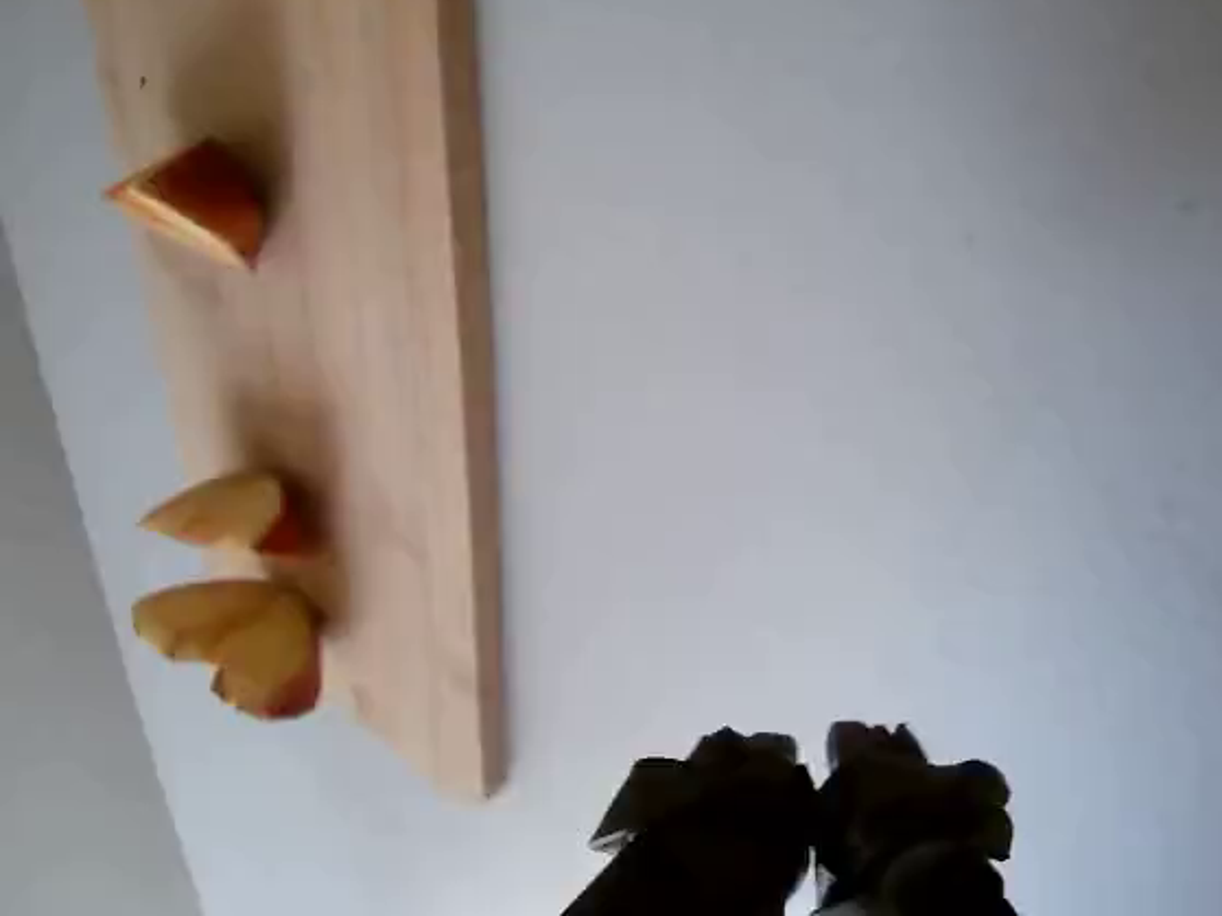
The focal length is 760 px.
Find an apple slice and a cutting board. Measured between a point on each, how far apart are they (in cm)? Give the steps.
Apple slice: pixel (197, 195), depth ~ 17.6 cm
Cutting board: pixel (274, 20), depth ~ 16.4 cm
Offset across the image ~ 4.1 cm
Depth offset = 17.6 - 16.4 = 1.2 cm
Straight-line distance = sqrt(offset across the image**2 + depth offset**2) = sqrt(4.1**2 + 1.2**2) = 4.3 cm
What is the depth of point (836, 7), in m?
0.111
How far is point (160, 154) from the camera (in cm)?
21.0
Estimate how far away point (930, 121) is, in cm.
10.9
